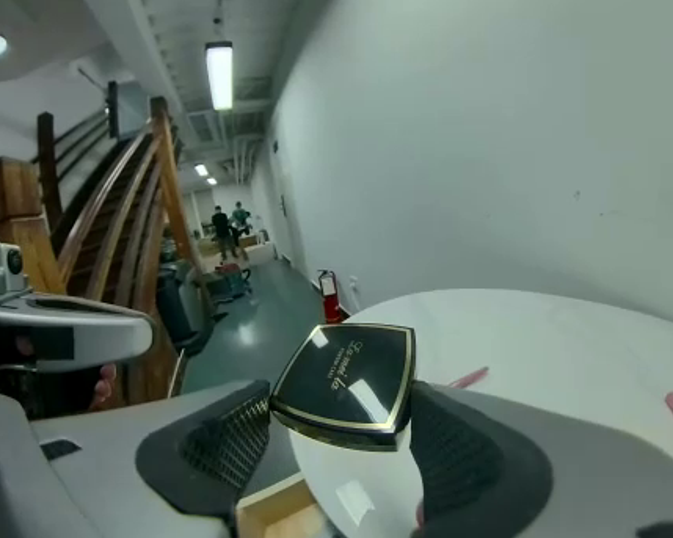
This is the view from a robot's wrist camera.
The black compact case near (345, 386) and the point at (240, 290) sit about 323 cm from each other.
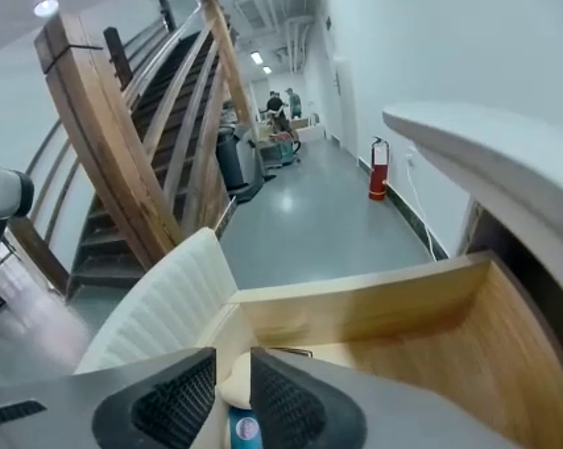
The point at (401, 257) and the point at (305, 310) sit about 114 cm from each other.
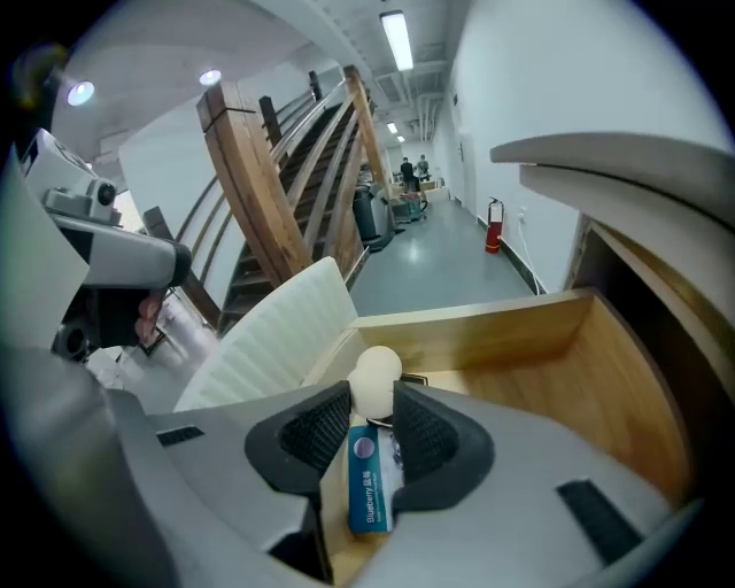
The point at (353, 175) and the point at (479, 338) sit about 195 cm from each other.
